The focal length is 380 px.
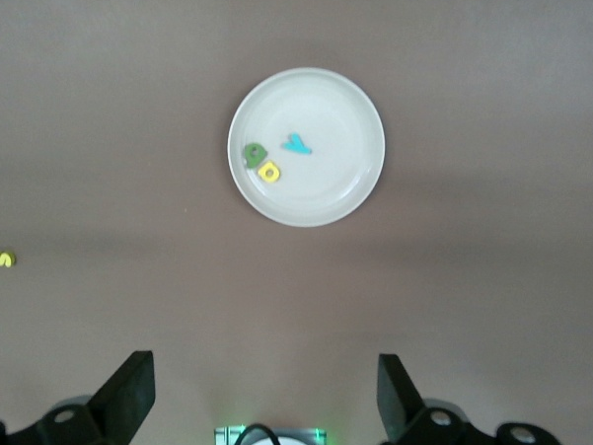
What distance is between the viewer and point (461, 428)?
10.1 centimetres

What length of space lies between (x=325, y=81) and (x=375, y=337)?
0.390 metres

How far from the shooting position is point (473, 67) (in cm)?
47.5

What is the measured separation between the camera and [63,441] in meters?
0.095

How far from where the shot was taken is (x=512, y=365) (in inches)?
24.46

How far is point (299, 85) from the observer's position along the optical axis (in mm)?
469

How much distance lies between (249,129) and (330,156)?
11.0cm

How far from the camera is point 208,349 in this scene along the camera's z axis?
60.4 cm

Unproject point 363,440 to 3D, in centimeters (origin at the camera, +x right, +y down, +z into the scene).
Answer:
(11.9, 38.6, 67.1)

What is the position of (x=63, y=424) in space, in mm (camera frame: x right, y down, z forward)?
(-62, 54, 101)

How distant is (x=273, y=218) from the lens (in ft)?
1.678

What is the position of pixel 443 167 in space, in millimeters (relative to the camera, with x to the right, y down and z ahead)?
(198, -75, 515)

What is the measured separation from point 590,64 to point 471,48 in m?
0.154

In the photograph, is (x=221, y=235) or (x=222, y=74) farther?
(x=221, y=235)

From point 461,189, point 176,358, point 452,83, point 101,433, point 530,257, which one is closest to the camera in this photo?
point 101,433

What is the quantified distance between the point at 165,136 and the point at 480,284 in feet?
1.633

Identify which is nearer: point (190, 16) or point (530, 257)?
point (190, 16)

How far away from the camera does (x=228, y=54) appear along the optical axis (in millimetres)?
465

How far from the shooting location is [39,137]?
49.2 cm

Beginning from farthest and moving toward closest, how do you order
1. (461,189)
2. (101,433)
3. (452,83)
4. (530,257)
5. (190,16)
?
(530,257), (461,189), (452,83), (190,16), (101,433)

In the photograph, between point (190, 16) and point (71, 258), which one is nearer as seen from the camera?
point (190, 16)

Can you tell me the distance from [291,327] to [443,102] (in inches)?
15.22

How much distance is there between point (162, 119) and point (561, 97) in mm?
515
